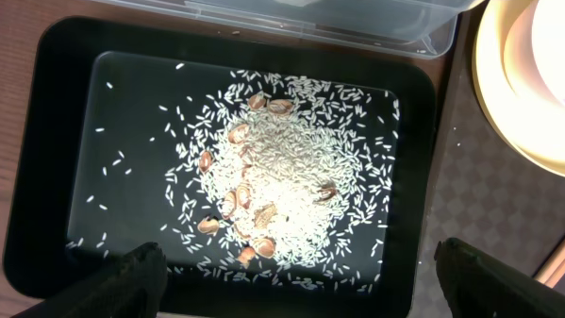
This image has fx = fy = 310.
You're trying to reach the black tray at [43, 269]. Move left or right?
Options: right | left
left
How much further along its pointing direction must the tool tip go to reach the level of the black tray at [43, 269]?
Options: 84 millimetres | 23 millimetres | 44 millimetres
84 millimetres
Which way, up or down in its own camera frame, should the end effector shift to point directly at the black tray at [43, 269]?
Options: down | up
down
